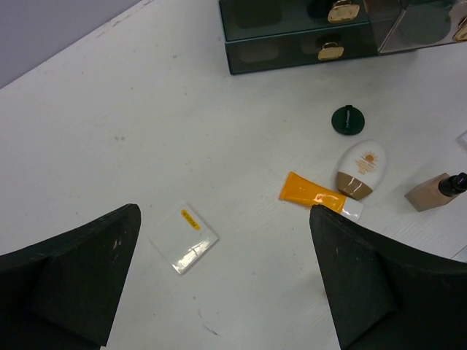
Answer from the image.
Turn the image upside down: which of the white square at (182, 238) or the dark green round disc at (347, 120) would now appear lower?
(a) the dark green round disc (b) the white square
-> (a) the dark green round disc
If a divider were set up midway between the white square and the dark green round disc, which compartment would the dark green round disc end up in, from the camera's view: right or left?
(a) left (b) right
-> (b) right
Shove the dark green round disc away from the white square: does it go right or left in this picture?
(a) left (b) right
-> (b) right
If this photo were flipped upside down, would the dark green round disc appear above the white square?
(a) no (b) yes
-> (a) no
